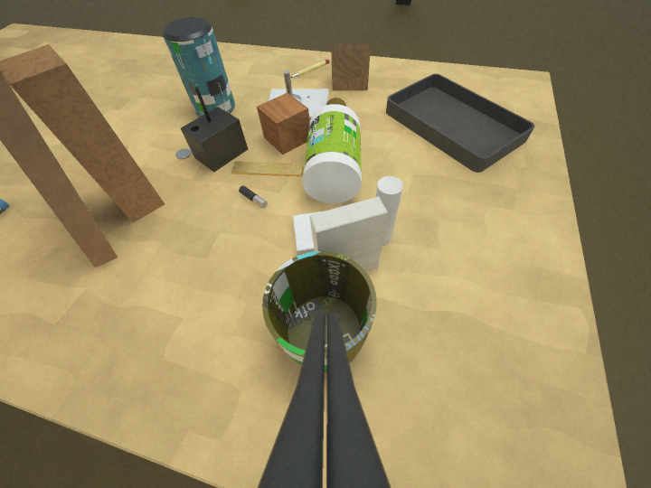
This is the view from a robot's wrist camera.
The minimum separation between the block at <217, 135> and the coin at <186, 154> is 1.0 centimeters.
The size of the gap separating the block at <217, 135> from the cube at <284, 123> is 3.2 centimeters.
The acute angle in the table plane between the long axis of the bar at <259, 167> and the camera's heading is 80°.
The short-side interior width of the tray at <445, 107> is 10.5 centimeters.
